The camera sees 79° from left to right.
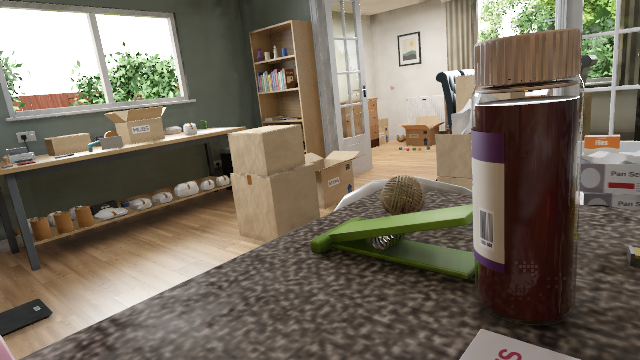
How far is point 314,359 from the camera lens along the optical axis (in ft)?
0.663

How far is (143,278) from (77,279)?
1.620 ft

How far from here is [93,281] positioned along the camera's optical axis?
253.3 centimetres

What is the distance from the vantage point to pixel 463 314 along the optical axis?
0.226 meters

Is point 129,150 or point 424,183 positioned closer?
point 424,183

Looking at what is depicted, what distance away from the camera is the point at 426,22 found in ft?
20.902

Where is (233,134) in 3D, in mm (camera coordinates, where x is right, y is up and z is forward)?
(-628, 331, 2831)

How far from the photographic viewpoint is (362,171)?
481.9 centimetres

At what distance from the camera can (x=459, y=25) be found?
5.852 m

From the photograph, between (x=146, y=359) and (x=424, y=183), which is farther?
(x=424, y=183)

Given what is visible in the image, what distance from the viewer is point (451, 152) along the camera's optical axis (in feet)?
6.587

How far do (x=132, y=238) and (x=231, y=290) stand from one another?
340.7cm

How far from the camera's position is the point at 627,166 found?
205.2cm

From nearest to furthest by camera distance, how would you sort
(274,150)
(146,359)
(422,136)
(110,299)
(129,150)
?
1. (146,359)
2. (110,299)
3. (274,150)
4. (129,150)
5. (422,136)

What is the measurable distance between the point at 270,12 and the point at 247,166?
256.8 cm

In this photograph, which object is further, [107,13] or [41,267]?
[107,13]

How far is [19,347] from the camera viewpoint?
1878mm

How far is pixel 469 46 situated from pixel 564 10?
127.88 inches

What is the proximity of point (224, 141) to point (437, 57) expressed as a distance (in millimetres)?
3788

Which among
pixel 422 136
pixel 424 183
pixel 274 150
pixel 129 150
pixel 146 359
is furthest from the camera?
pixel 422 136

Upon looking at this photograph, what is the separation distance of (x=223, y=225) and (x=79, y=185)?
4.992ft

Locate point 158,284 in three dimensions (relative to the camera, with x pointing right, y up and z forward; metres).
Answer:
(-0.989, -0.640, 2.386)

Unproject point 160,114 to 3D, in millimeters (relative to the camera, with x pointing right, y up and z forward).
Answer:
(-1481, 608, 3617)
